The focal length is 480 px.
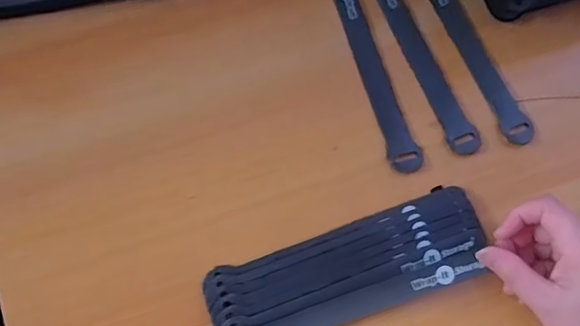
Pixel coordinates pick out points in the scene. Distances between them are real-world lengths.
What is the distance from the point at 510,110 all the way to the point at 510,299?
15.2 cm

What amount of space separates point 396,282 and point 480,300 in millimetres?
59

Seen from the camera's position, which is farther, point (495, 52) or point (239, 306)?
point (495, 52)

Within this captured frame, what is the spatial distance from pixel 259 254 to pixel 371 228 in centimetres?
8.4

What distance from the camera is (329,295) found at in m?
0.34

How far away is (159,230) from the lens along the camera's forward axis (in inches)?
15.13

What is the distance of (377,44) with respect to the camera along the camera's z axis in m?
0.40

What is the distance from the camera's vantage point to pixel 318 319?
335mm

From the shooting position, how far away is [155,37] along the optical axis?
1.399ft

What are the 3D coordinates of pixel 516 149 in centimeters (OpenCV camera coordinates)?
(17.7, -1.1, 35.8)

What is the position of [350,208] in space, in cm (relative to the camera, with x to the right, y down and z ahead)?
(4.7, 3.4, 35.6)

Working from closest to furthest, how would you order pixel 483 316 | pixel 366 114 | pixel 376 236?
pixel 483 316 < pixel 376 236 < pixel 366 114

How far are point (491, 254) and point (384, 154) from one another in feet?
0.36

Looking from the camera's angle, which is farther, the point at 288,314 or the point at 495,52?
the point at 495,52

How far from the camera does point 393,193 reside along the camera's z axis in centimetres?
35.7

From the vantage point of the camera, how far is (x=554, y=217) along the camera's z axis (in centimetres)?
28.5

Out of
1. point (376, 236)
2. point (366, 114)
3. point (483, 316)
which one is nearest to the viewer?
point (483, 316)

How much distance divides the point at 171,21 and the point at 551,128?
0.32 meters

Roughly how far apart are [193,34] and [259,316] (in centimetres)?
24.0

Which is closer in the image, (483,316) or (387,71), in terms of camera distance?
(483,316)

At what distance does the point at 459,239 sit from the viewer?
336 millimetres

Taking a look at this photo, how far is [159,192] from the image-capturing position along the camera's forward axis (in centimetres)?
39.4

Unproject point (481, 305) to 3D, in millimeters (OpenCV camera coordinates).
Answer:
(132, 98, 311)
